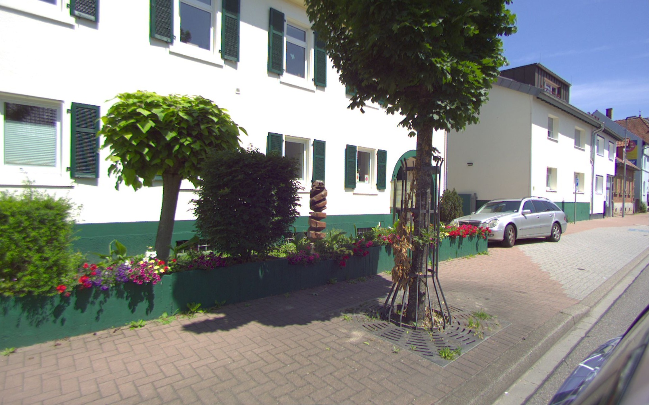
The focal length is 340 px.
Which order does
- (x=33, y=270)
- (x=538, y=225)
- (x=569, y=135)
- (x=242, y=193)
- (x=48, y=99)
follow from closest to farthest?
(x=242, y=193) → (x=33, y=270) → (x=48, y=99) → (x=538, y=225) → (x=569, y=135)

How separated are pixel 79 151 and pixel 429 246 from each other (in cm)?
754

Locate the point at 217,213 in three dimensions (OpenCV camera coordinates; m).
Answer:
(-1.21, 0.17, 3.95)

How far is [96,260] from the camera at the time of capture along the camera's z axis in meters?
7.30

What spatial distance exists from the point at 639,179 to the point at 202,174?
50966 millimetres

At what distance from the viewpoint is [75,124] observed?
23.3 feet

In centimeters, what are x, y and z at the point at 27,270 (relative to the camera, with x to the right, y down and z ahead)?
(-495, 117, 567)

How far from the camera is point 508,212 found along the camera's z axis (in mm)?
10167

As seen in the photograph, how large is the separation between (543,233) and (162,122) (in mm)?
11339

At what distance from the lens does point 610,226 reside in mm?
17833

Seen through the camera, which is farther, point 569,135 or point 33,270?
point 569,135

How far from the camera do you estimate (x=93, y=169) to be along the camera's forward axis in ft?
23.9

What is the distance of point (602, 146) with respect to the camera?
2539cm

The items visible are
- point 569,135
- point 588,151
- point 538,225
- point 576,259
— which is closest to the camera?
point 576,259

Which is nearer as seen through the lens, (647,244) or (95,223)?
(95,223)

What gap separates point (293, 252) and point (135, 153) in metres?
4.17

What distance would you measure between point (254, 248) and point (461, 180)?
50.8ft

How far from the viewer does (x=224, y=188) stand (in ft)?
12.2

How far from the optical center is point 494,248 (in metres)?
8.91

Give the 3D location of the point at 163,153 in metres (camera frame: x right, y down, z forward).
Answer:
(-2.59, -0.72, 5.55)

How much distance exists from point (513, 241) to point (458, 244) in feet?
10.5

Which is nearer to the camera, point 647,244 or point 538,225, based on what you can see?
point 538,225

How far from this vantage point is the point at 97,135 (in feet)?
17.0
